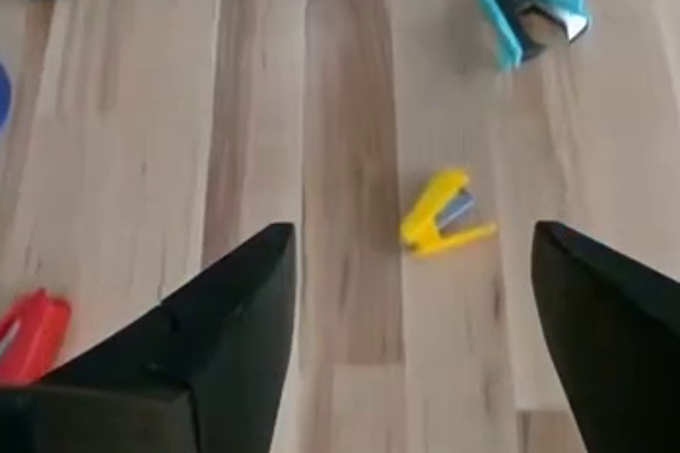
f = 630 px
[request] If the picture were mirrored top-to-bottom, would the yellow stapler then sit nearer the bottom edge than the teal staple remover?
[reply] no
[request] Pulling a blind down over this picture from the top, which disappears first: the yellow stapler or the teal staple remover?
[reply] the teal staple remover
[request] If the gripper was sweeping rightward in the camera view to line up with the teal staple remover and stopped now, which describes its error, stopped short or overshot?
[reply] stopped short
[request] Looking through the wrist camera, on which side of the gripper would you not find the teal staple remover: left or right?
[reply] left
